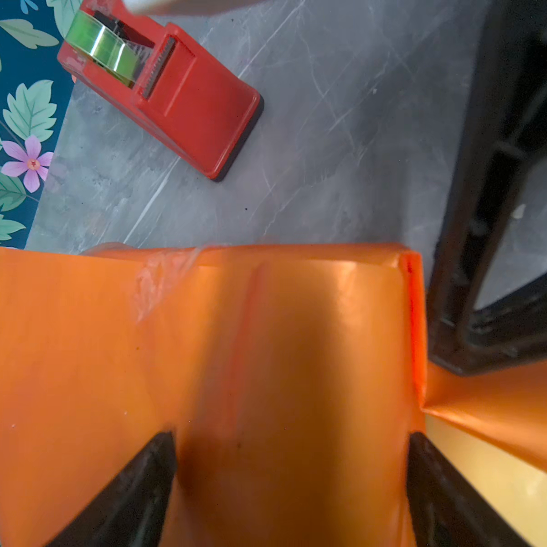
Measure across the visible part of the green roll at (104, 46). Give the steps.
True span ≈ 2.0 cm
Opposite edges: (95, 61), (114, 33)
Span in the image = √((114 − 95)² + (61 − 33)²) = 34 px
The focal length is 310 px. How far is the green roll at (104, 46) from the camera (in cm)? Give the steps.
Distance = focal length × true span ÷ span in the image = 310 × 2.0 ÷ 34 = 18.2 cm
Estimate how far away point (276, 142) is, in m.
0.20
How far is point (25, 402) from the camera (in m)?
0.14
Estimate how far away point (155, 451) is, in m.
0.08
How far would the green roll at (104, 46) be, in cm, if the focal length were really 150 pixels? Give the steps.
Distance = focal length × true span ÷ span in the image = 150 × 2.0 ÷ 34 = 8.8 cm
